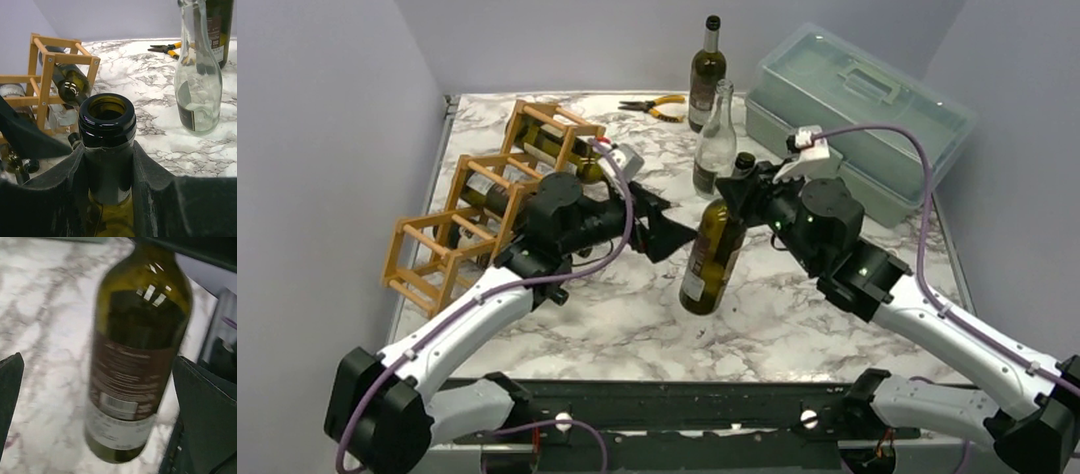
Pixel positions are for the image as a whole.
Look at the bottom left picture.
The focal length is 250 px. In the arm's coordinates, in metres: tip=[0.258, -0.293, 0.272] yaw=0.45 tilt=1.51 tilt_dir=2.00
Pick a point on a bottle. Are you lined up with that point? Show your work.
Bottle: at (135, 365)
Going straight down, the gripper lands at: (33, 447)
Offset right in the picture ≈ 0.035 m
Offset up in the picture ≈ 0.013 m
Picture right, in the arm's axes = (cos(yaw), sin(yaw)) = (cos(0.45), sin(0.45)) = (0.900, 0.435)
Picture up, in the arm's axes = (-sin(yaw), cos(yaw)) = (-0.435, 0.900)
Move = offset right × picture right + offset up × picture up = 0.035 × (0.900, 0.435) + 0.013 × (-0.435, 0.900) = (0.026, 0.027) m
Target = tip + move = (0.258, -0.293) + (0.026, 0.027) = (0.284, -0.266) m
Length of the move = √(0.026² + 0.027²) = 0.037 m
Lined up (within 0.02 m)? 0.037 ≥ 0.02, so no
